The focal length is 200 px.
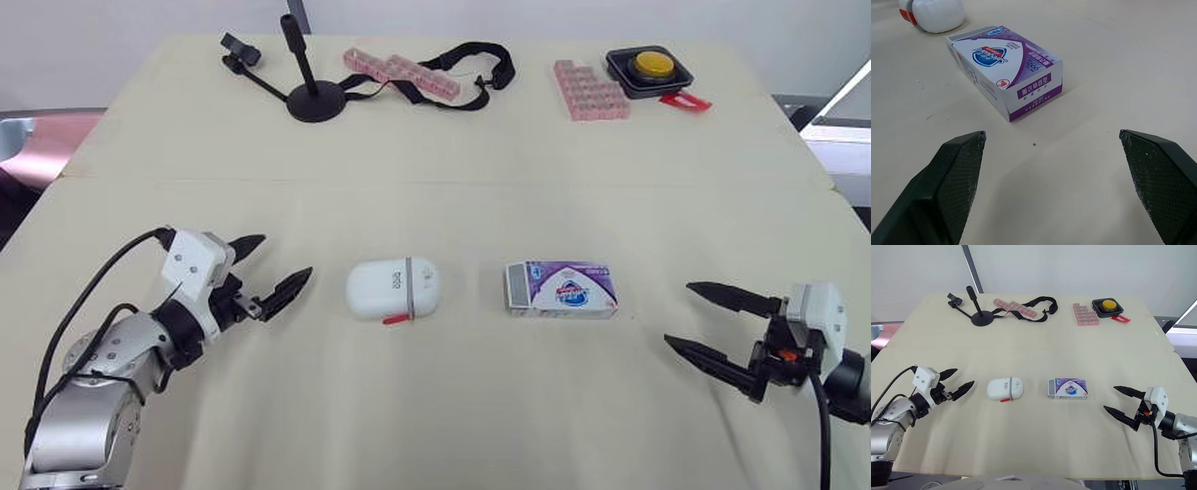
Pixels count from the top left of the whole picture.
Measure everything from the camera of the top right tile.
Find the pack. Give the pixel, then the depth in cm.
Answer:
[1005, 67], 16.3 cm

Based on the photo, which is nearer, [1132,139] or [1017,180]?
[1132,139]

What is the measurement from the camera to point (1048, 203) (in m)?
0.12

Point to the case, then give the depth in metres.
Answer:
(932, 13), 0.256 metres

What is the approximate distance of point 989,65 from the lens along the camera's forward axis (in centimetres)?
16.7

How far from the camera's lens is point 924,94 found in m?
0.20

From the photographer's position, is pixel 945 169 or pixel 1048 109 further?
pixel 1048 109

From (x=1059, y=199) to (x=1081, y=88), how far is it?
0.372 feet

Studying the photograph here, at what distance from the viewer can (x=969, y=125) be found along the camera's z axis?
0.554 ft

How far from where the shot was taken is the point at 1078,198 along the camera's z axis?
118 millimetres

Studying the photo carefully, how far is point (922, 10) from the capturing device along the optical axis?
25.1 cm

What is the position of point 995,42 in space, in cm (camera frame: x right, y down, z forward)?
(-3.9, -7.7, 19.2)

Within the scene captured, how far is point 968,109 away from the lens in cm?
18.1

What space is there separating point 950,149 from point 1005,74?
3.90 inches

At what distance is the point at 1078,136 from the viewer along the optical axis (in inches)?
6.11

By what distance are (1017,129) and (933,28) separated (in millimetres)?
216

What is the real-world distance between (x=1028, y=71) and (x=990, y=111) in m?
0.05

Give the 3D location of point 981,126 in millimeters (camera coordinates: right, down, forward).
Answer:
(-46, 3, 168)

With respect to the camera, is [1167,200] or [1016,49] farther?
[1016,49]
